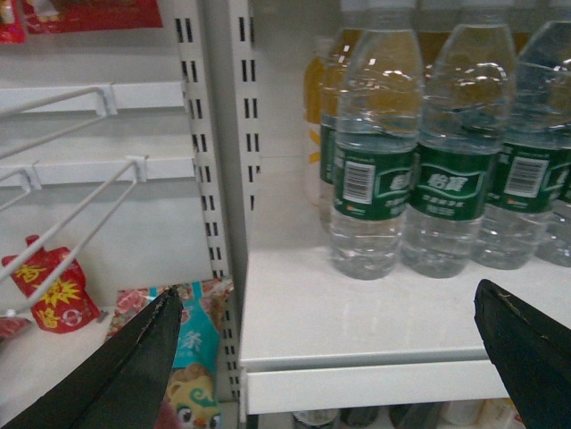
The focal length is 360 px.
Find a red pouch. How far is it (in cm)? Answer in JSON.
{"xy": [46, 15], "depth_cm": 38.7}
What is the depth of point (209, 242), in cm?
61.2
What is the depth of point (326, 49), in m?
0.36
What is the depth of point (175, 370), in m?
0.46
